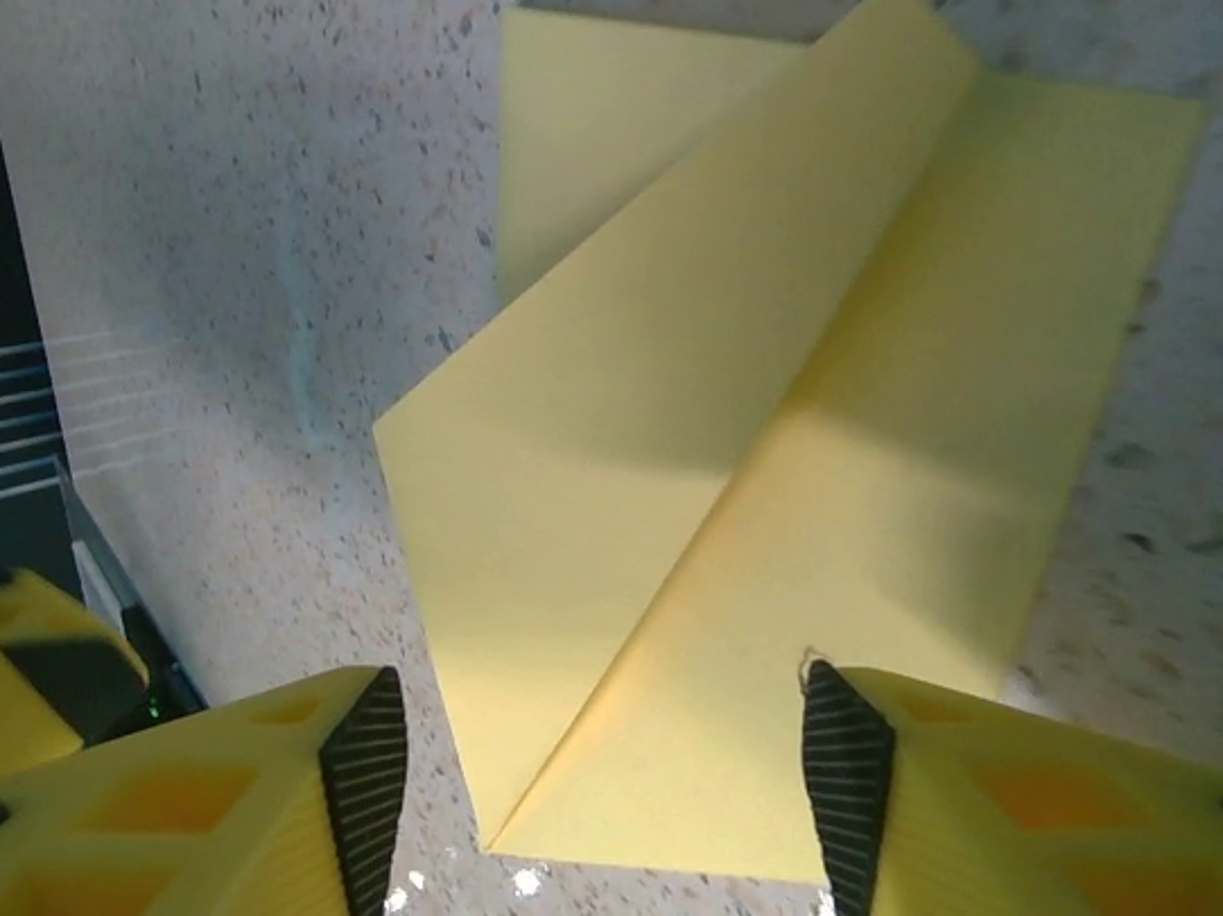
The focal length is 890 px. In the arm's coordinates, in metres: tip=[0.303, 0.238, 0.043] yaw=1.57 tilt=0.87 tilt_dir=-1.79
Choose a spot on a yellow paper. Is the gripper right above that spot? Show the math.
Yellow paper: pixel (772, 487)
Going straight down, the gripper lands at: (811, 594)
Gap right in the image: about -0.007 m
Gap up in the image: about 0.013 m
Image right, in the arm's axes = (cos(yaw), sin(yaw)) = (cos(1.57), sin(1.57)) = (0.001, 1.000)
Image up, in the arm's axes = (-sin(yaw), cos(yaw)) = (-1.000, 0.001)
Move = gap right * image right + gap up * image up = -0.007 * (0.001, 1.000) + 0.013 * (-1.000, 0.001) = (-0.013, -0.007) m
New position = tip + move = (0.303, 0.238) + (-0.013, -0.007) = (0.290, 0.231) m
Distance to move = sqrt((-0.013)^2 + (-0.007)^2) = 0.015 m
Lined up (within 0.02 m)? 0.015 < 0.02, so yes
